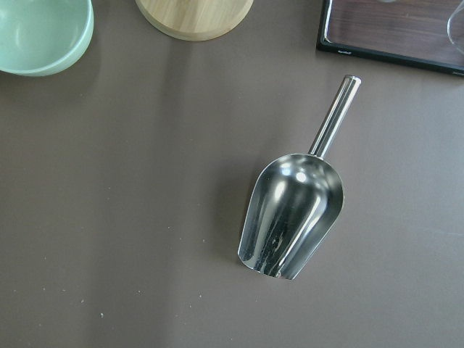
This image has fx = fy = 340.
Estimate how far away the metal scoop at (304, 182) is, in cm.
36.7
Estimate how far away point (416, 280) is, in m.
0.397
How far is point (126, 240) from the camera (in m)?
0.385
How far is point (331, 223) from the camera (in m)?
0.361
